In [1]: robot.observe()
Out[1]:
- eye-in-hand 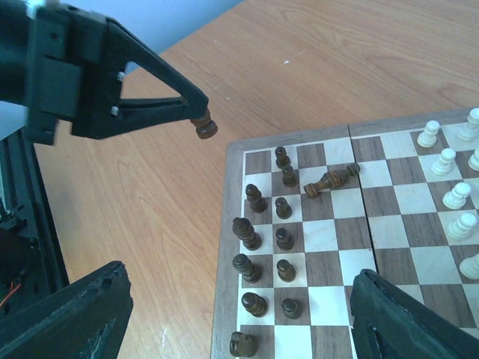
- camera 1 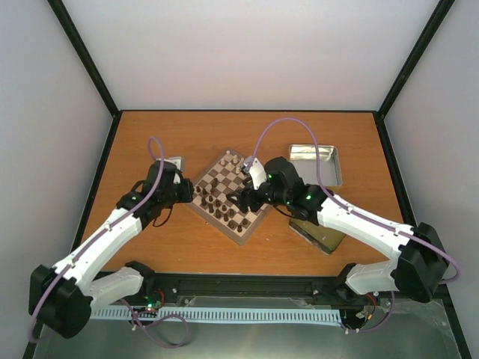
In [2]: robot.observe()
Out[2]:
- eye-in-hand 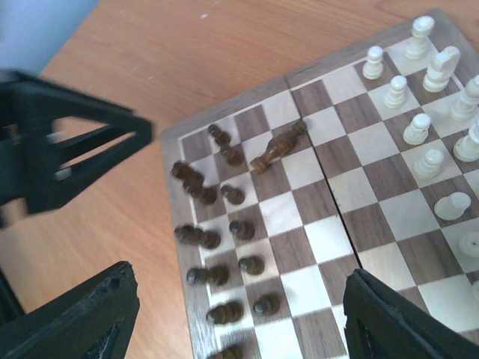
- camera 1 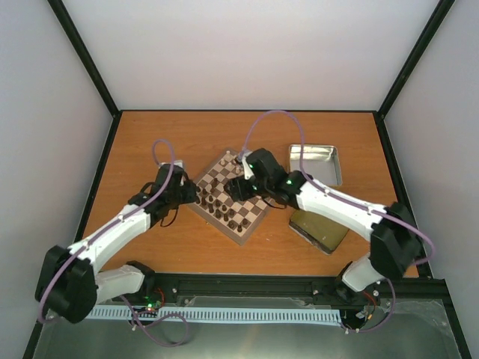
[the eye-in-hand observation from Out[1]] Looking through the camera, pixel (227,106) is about 43.6 cm away.
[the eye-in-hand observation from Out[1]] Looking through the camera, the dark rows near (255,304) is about 22.8 cm away.
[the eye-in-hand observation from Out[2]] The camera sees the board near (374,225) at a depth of 21.3 cm.
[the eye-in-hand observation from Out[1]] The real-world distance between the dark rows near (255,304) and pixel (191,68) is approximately 41.7 cm.
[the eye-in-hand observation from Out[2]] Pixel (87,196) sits 35.3 cm from the camera.
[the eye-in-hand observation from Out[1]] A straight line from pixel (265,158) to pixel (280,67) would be 19.0 cm long.
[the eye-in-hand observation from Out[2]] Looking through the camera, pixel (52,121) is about 14.7 cm away.
